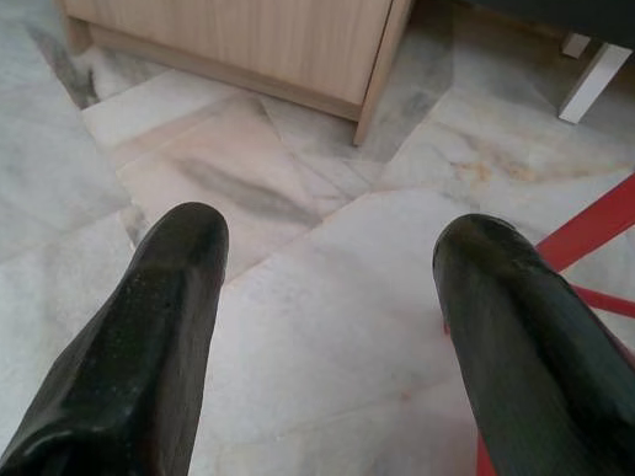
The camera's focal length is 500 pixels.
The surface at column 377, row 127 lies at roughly 92.1 centimetres from the camera.
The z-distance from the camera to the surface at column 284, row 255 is 74.1 centimetres.
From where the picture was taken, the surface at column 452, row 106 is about 98.4 centimetres away.
